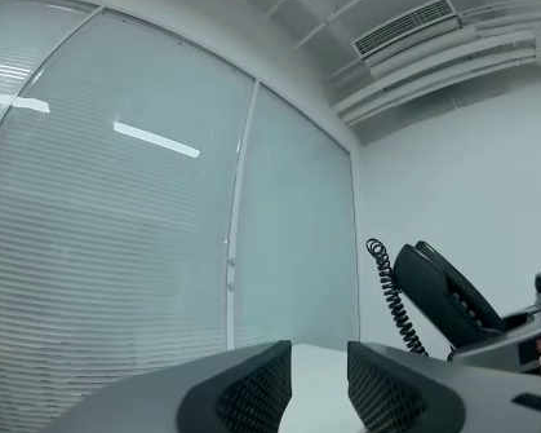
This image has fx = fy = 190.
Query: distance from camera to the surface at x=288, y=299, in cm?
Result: I'd say 95 centimetres.
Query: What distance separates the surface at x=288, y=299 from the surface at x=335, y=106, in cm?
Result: Best guess: 204 centimetres.
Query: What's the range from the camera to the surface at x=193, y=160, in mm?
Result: 879 millimetres.
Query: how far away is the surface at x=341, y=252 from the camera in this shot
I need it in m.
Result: 1.34 metres from the camera.
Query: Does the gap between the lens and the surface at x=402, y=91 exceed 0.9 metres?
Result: Yes
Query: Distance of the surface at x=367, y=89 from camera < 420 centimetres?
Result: Yes
